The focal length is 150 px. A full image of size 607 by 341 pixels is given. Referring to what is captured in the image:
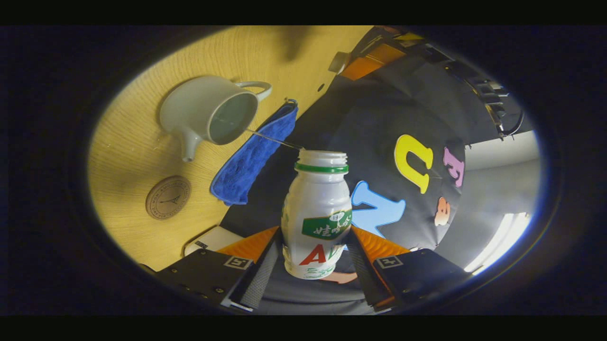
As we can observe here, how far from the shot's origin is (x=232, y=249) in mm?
88

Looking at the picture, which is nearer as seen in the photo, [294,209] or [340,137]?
[294,209]

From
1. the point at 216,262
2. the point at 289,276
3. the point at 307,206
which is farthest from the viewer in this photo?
the point at 289,276

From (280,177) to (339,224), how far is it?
40.8cm

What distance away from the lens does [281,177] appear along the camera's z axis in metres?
0.497

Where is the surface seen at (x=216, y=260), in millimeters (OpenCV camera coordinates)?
(-55, 56, 63)

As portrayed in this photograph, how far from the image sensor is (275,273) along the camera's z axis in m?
0.432

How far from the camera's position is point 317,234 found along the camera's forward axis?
104mm

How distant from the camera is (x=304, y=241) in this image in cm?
10.7

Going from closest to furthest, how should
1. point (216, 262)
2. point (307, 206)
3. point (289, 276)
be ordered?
point (216, 262) → point (307, 206) → point (289, 276)

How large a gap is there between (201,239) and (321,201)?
0.378m

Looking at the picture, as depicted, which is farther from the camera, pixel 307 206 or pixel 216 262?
pixel 307 206

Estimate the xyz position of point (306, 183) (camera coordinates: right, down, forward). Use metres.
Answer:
(0.002, 0.001, 0.104)

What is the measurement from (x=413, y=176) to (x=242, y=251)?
26.99 inches

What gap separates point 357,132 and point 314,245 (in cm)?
52.5

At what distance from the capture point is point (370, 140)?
50.2cm

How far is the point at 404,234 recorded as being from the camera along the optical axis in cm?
52.8

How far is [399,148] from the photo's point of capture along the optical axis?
18.88 inches

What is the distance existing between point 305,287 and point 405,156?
77.0 centimetres

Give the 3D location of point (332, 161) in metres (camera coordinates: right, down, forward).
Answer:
(0.020, -0.016, 0.099)

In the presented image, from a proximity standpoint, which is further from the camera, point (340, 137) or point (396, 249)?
point (340, 137)

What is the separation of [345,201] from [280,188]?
1.304ft

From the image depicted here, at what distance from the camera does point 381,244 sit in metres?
0.094
